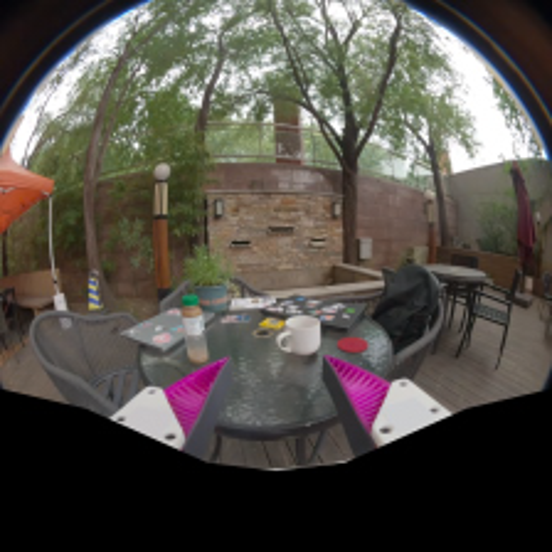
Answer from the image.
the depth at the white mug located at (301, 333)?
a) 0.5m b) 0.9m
a
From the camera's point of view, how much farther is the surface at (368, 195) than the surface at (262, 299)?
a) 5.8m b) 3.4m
b
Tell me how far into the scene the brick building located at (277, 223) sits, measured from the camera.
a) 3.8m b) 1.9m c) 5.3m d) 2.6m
a
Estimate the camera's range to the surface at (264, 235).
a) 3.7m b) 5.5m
a
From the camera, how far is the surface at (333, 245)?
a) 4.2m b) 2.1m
a
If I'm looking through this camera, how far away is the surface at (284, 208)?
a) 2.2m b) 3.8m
b
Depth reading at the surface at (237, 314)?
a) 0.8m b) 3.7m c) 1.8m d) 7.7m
a
